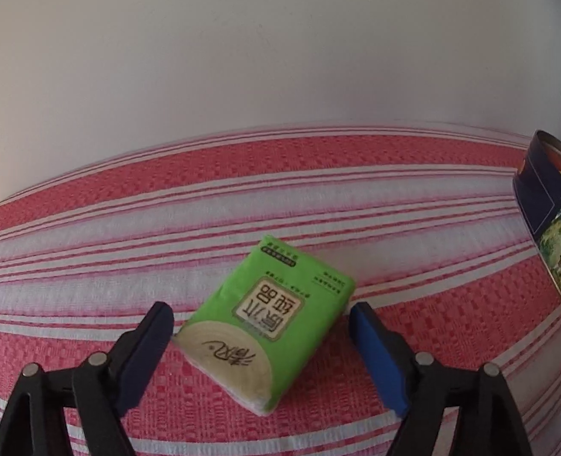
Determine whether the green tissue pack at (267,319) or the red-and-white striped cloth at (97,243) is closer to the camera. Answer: The green tissue pack
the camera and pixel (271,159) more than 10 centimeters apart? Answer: Yes
